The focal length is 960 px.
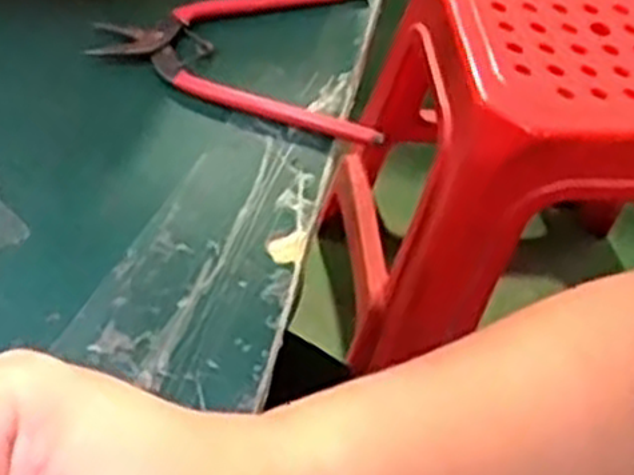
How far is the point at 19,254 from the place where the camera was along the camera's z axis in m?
0.388

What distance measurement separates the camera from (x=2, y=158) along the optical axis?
416mm

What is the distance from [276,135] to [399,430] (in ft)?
0.666

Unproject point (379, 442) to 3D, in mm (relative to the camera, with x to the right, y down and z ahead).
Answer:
(16, 54, 266)

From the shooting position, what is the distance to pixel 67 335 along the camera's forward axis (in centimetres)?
36.6

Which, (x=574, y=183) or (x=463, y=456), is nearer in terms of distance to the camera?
(x=463, y=456)

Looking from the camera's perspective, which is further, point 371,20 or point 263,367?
point 371,20

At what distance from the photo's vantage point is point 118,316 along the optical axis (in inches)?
14.87

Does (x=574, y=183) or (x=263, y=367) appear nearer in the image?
(x=263, y=367)

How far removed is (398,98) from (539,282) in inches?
13.12

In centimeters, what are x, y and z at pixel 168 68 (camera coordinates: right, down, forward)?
(-7.2, -8.2, 45.7)

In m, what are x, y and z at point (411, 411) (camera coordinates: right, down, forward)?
(0.026, 0.048, 0.280)

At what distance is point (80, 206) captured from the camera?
0.407 metres

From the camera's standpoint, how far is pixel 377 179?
4.587ft

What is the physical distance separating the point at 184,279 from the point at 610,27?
2.254 ft

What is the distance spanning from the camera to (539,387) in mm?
310

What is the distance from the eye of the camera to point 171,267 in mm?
394

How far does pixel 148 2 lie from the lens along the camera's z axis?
0.487 meters

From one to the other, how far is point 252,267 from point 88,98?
12.1 cm

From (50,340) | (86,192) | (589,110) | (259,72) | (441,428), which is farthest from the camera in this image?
(589,110)

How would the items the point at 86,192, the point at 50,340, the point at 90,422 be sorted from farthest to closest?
the point at 86,192 → the point at 50,340 → the point at 90,422

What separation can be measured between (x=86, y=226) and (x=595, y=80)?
0.616 m

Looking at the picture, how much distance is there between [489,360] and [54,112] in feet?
0.775
